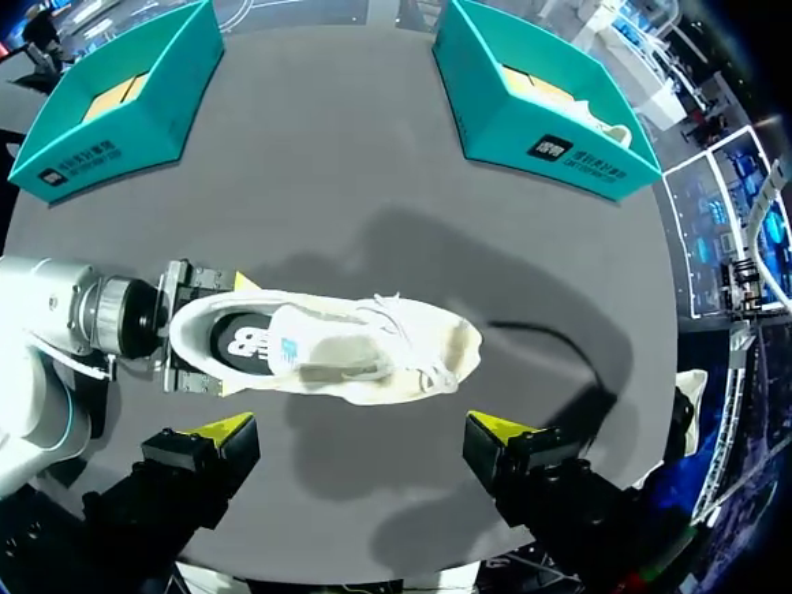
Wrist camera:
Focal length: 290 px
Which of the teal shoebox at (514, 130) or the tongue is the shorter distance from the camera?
Looking at the teal shoebox at (514, 130) and the tongue, what sits nearer the lens is the tongue.

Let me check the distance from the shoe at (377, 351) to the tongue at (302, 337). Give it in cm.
Going straight from the shoe at (377, 351) to the tongue at (302, 337) covers 6.4 cm.

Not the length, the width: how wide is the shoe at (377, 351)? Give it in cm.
To fit around the shoe at (377, 351), the fingers should spread 8.1 cm.

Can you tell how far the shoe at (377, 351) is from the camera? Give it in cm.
The z-distance from the camera to the shoe at (377, 351) is 24.3 cm.

